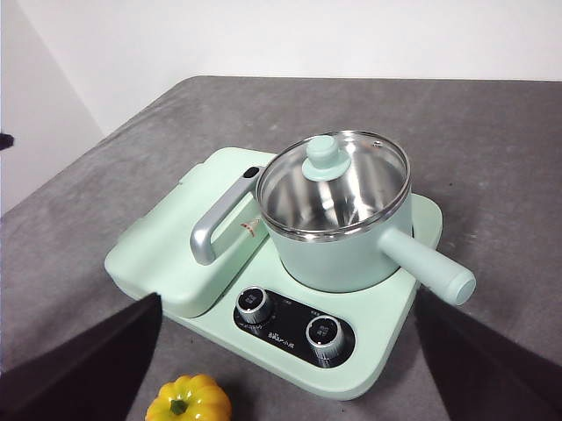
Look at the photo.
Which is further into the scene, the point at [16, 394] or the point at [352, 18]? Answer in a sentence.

It would be the point at [352, 18].

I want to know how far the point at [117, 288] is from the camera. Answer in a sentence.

The camera is 0.57 meters from the point at [117, 288].

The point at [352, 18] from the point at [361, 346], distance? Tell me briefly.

Straight line: 0.64 meters.

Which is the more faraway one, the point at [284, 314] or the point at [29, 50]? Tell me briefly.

The point at [29, 50], by depth.

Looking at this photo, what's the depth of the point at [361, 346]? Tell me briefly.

Looks like 0.35 meters.

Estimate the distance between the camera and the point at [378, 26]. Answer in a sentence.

Its depth is about 0.74 meters.

